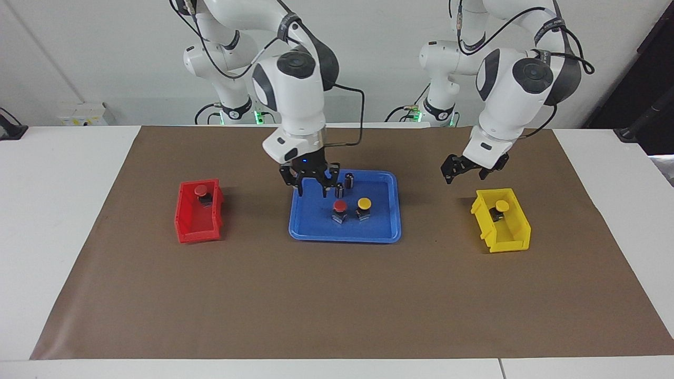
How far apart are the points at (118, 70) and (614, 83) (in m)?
2.79
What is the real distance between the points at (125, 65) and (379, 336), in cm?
180.2
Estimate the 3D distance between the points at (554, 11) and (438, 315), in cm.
74.1
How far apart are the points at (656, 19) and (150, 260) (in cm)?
243.1
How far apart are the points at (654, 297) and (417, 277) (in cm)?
65.0
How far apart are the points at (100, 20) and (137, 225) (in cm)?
114.2
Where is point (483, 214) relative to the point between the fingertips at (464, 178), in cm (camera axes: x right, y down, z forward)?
11.1, 10.4, 13.6
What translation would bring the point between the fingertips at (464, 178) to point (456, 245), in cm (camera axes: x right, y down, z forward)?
2.4, 19.5, 12.0
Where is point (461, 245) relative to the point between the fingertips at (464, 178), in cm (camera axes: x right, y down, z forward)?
4.0, 19.3, 12.1
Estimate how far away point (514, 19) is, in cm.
72.6
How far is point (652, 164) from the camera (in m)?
1.18
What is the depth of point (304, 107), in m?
0.58
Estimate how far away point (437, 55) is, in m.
1.11
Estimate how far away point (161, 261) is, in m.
0.92
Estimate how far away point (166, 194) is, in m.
1.05
